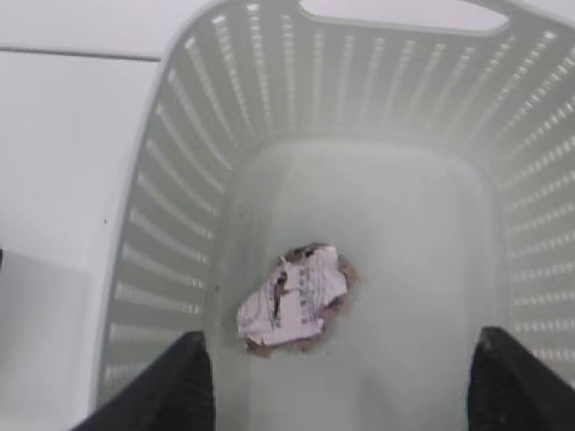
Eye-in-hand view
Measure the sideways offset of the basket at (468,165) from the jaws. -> right 6.2 centimetres
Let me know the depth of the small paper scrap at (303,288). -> 22.6 centimetres
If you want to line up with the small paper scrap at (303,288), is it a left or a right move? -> left
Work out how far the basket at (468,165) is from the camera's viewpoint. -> 26.9 centimetres
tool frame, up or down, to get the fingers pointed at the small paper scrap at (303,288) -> down
